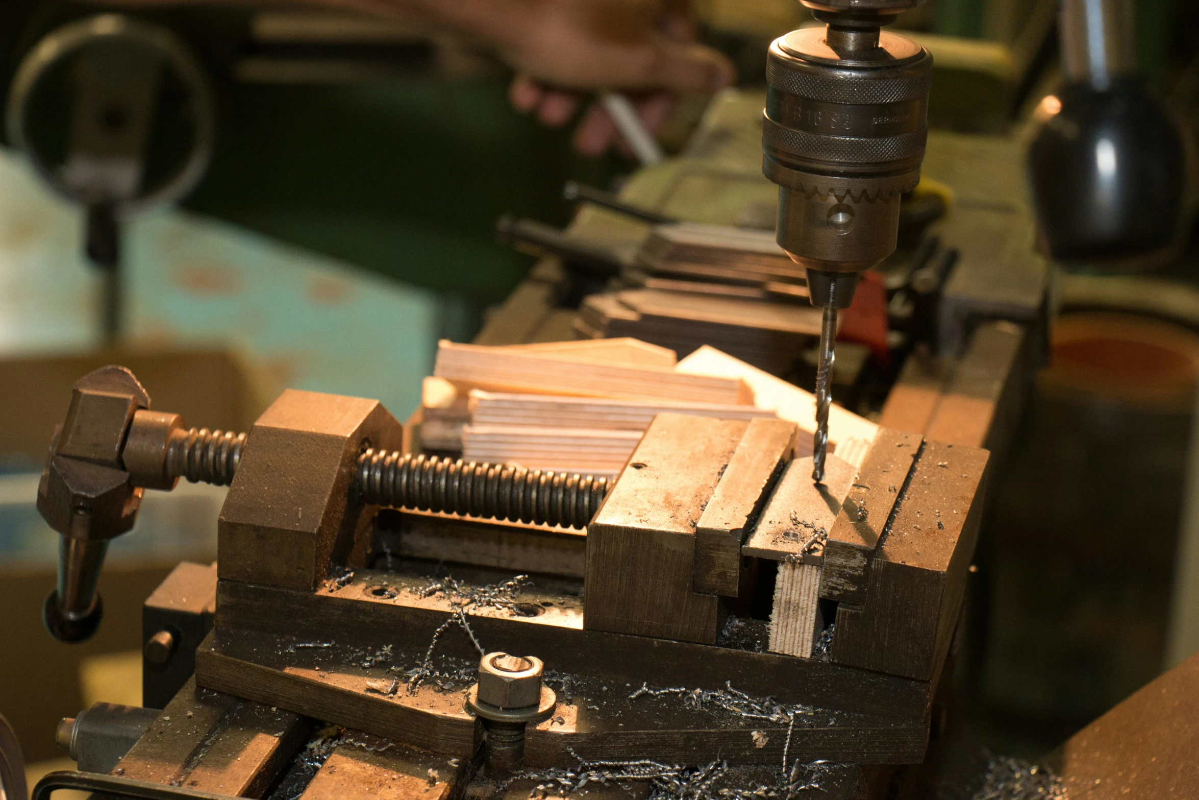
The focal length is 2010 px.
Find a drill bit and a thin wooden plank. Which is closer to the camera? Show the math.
Drill bit: pixel (824, 391), depth: about 61.5 cm
Thin wooden plank: pixel (580, 377), depth: about 72.7 cm
Comparison: 61.5 < 72.7
Answer: drill bit
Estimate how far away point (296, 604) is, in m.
0.610
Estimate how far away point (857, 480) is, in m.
0.609
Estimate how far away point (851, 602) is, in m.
0.577
